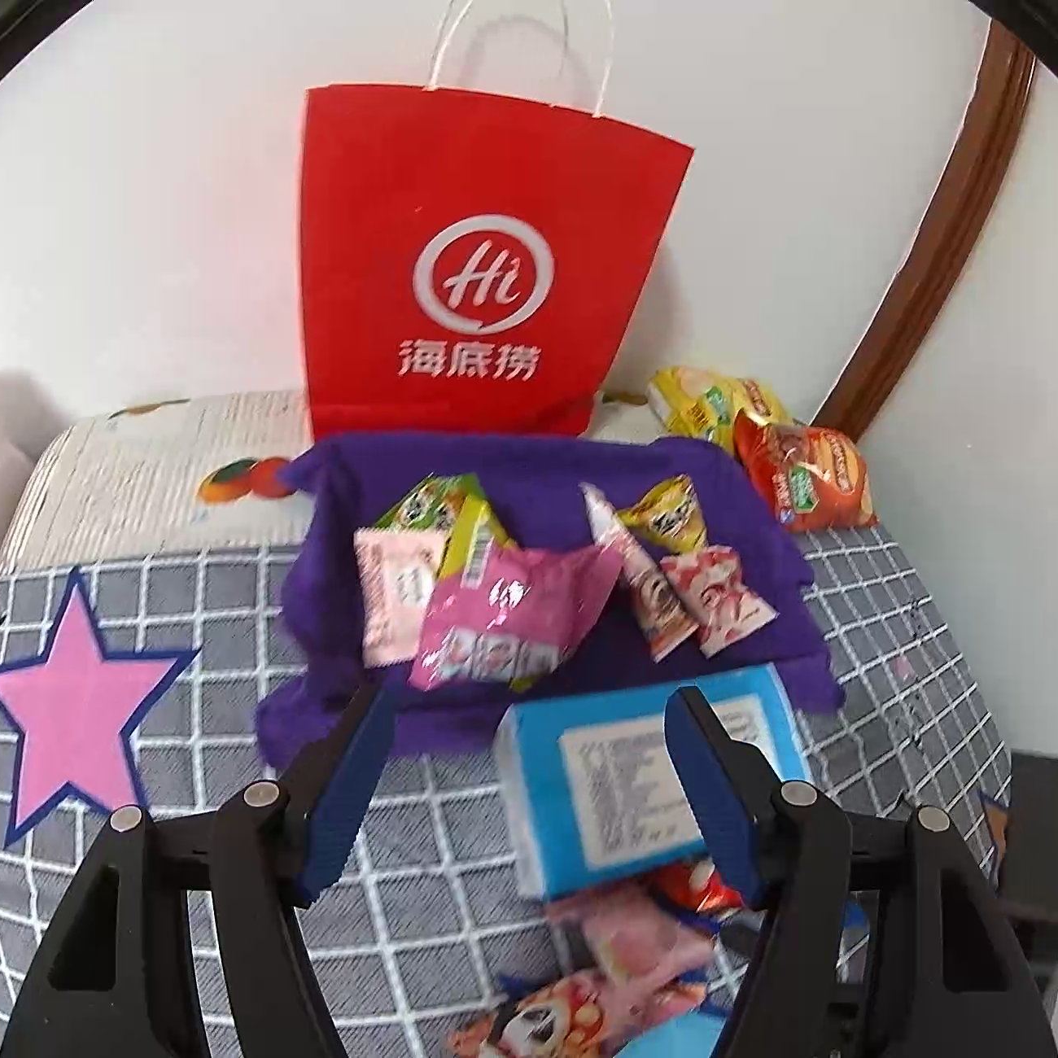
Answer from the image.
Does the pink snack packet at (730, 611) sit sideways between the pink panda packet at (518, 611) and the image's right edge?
yes
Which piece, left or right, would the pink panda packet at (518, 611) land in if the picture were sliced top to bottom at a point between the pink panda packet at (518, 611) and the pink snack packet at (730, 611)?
left
